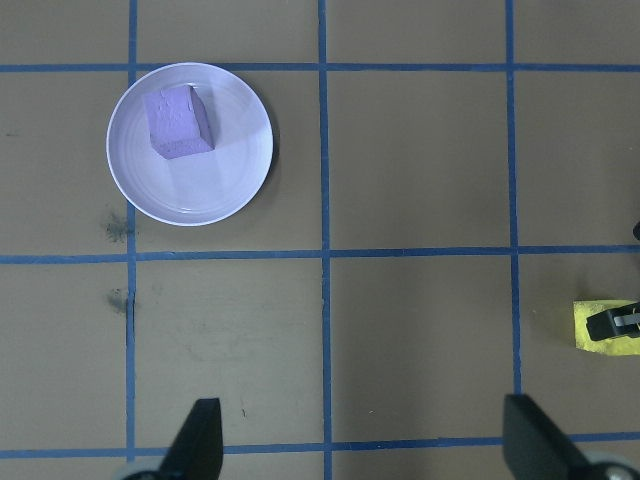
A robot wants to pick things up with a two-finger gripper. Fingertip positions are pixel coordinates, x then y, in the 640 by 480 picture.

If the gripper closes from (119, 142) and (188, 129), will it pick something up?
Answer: No

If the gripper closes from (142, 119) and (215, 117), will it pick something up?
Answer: Yes

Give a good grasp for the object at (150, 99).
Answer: [[147, 131], [212, 117]]

